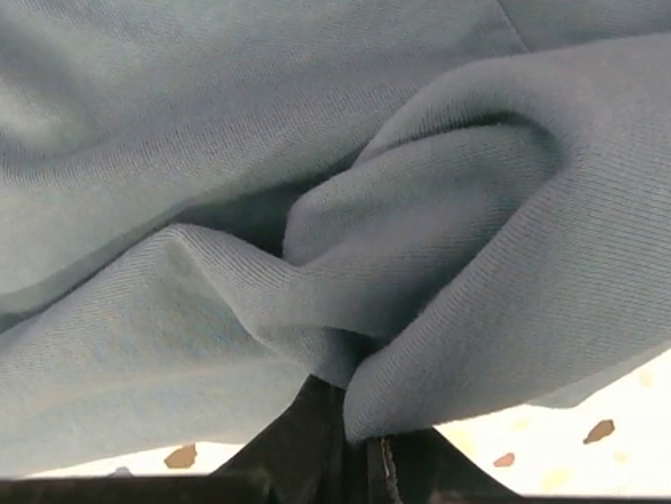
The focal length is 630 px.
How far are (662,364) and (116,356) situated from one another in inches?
7.10

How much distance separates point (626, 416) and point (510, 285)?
0.520ft

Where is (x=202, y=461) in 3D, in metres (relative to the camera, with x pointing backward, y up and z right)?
(-0.227, -0.077, -0.048)

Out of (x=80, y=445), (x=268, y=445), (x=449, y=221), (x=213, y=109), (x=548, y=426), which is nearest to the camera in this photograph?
(x=268, y=445)

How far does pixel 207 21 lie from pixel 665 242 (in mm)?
107

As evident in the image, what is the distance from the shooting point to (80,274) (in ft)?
0.578

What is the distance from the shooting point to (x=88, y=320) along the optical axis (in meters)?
0.172

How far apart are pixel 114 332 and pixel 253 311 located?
0.174 ft

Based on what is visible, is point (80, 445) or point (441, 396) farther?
point (80, 445)

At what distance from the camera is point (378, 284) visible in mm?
131

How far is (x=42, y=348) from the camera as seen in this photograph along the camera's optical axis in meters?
0.176

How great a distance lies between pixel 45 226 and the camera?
164 mm

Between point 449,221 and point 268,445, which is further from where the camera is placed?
point 449,221

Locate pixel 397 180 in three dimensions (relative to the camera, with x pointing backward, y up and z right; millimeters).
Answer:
(-135, 15, 13)

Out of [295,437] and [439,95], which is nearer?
[295,437]

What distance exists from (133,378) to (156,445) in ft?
0.127

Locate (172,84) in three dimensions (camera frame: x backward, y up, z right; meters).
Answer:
(-0.154, 0.040, -0.039)

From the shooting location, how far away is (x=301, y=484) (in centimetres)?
7.4

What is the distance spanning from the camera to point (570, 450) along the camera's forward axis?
239mm

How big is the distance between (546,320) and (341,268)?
4.6cm

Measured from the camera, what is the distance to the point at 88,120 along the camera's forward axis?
15.5 cm

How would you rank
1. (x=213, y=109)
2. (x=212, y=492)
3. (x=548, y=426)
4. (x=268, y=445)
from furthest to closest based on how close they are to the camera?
(x=548, y=426), (x=213, y=109), (x=268, y=445), (x=212, y=492)

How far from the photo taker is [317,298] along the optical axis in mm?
135
